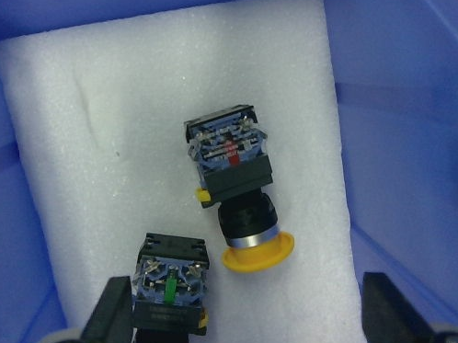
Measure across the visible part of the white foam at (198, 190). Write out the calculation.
True size ≈ 17.1 cm
Endpoints: (38, 212), (341, 172)
Size in the image = √((341 − 38)² + (212 − 172)²) = 306 px
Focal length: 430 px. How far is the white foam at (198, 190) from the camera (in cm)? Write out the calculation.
Depth = focal length × true size ÷ size in the image = 430 × 17.1 ÷ 306 = 24.0 cm
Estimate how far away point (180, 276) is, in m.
0.222
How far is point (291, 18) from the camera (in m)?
0.233
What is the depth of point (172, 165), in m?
0.237
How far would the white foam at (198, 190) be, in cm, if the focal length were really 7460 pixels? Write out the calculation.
Depth = focal length × true size ÷ size in the image = 7460 × 17.1 ÷ 306 = 416.9 cm
